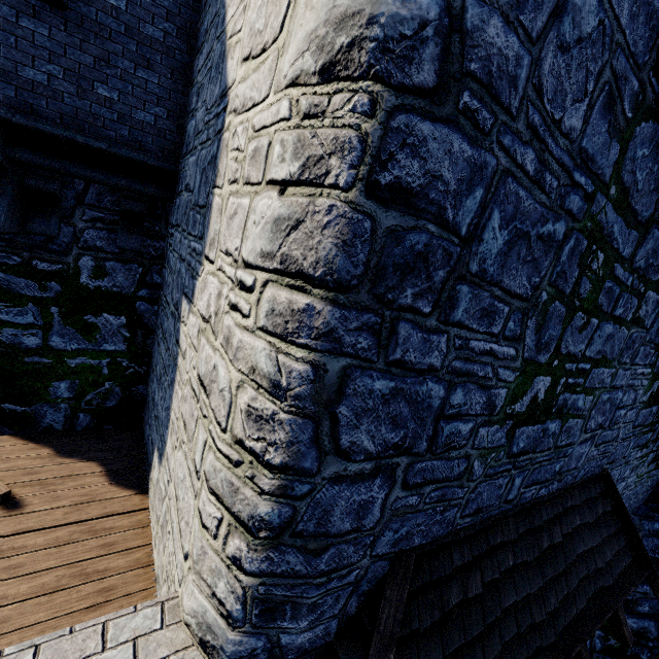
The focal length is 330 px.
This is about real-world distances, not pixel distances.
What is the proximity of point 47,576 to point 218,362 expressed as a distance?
11.4 ft

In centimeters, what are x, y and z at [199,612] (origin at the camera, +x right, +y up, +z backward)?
(-93, -202, -236)

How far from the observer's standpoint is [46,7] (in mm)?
3619

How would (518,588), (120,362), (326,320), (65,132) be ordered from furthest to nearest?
(120,362), (65,132), (518,588), (326,320)

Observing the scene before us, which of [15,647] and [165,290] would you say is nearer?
[15,647]

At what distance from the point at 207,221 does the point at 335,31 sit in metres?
1.84

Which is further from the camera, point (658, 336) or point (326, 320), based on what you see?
point (658, 336)

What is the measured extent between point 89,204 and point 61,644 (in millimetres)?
4945

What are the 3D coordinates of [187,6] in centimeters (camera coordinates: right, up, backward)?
(-180, 410, -418)

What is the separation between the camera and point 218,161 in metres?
2.71

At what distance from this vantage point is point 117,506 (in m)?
4.43

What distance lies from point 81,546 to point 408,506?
12.9 ft

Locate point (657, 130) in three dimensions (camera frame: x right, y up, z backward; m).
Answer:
(2.35, 1.43, -2.36)

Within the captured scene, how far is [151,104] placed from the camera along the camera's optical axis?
14.2 ft

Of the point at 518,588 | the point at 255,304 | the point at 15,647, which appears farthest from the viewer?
the point at 518,588

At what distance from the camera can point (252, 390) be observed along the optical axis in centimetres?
189

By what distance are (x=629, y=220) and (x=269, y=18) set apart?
9.77ft

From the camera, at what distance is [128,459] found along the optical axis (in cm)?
525

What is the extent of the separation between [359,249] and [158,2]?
493cm

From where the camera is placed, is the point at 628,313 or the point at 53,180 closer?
the point at 628,313

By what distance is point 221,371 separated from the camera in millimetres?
2170

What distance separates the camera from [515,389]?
2.61 m

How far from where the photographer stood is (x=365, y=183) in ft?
4.89
